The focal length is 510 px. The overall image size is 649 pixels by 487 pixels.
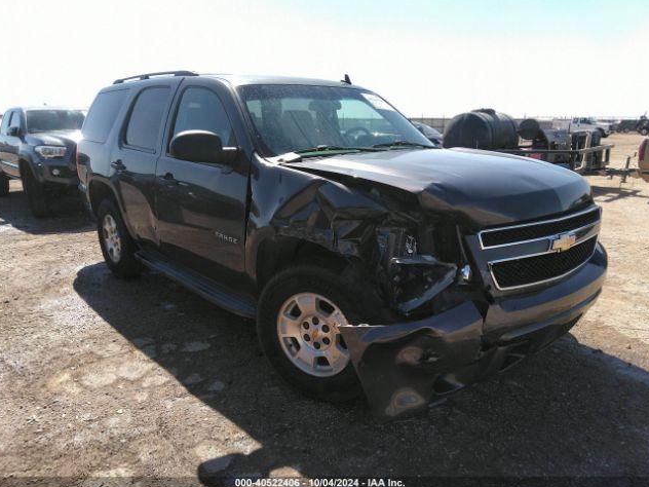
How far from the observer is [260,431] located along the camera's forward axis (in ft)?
9.46

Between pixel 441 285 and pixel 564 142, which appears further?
pixel 564 142

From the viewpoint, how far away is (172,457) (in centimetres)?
268

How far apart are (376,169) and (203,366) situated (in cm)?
189

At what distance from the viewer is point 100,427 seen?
116 inches

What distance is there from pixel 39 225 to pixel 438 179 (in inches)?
315

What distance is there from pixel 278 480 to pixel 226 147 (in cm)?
207

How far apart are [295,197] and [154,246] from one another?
2200mm

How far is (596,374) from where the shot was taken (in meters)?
3.49

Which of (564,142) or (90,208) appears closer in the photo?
(90,208)

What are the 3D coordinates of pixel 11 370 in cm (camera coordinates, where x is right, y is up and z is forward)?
(-220, -89, 361)

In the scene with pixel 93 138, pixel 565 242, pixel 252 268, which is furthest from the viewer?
pixel 93 138

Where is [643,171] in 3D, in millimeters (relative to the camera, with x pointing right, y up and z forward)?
(6375, 1448, 10279)

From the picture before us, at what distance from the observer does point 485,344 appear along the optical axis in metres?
2.55

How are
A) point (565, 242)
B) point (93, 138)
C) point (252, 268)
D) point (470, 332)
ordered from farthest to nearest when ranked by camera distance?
1. point (93, 138)
2. point (252, 268)
3. point (565, 242)
4. point (470, 332)

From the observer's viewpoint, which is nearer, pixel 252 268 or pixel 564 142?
pixel 252 268

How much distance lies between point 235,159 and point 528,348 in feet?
6.89

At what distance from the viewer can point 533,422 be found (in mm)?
2944

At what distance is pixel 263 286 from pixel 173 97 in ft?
6.33

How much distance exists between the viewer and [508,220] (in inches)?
102

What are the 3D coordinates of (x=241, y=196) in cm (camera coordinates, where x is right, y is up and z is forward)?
(-54, 30, 333)

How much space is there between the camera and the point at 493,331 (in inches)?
99.4

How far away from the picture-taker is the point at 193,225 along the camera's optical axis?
3.83 meters
